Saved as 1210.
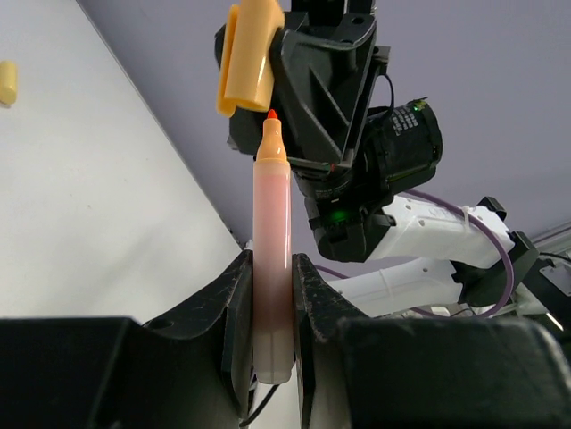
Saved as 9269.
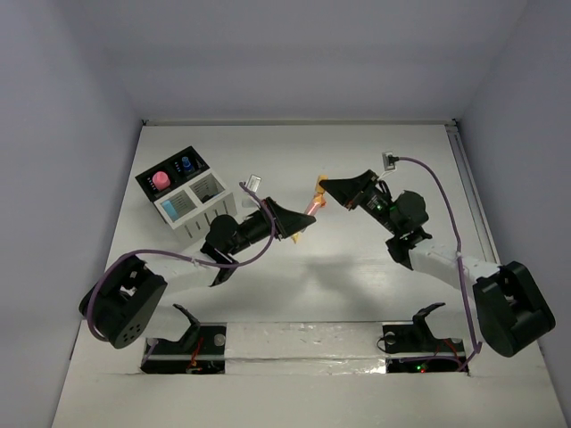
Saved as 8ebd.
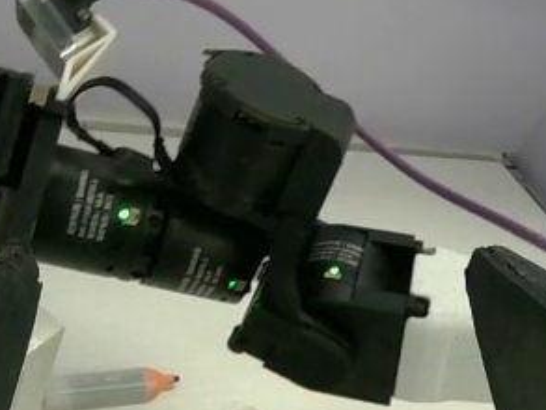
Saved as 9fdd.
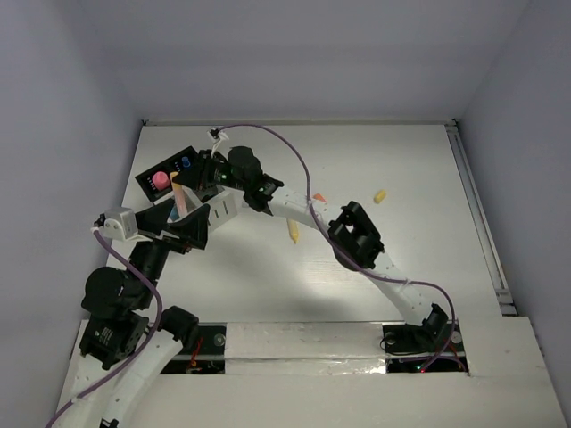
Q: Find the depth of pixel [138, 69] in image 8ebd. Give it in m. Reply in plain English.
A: It's 0.829 m away.
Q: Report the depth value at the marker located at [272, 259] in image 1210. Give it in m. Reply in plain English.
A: Estimated at 0.124 m.
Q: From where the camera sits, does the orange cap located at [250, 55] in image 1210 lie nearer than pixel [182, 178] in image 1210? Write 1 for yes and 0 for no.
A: 1
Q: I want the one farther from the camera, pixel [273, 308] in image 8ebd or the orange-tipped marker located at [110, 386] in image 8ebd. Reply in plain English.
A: the orange-tipped marker located at [110, 386] in image 8ebd
